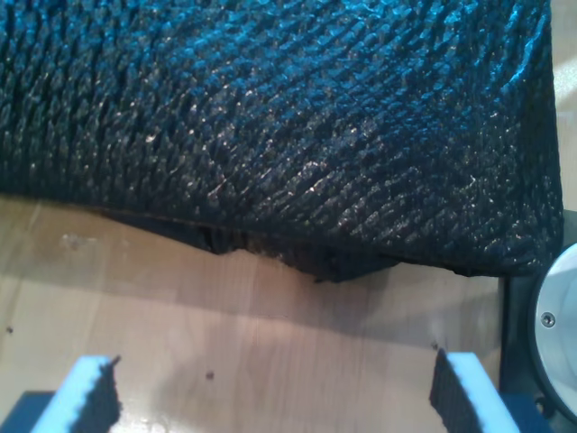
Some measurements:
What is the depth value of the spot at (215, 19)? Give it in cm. 26.3
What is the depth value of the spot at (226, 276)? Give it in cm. 32.0
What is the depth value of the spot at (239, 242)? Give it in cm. 31.7
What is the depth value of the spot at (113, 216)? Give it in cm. 31.5
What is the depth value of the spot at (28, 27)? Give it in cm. 25.3
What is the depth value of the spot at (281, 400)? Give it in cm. 30.5
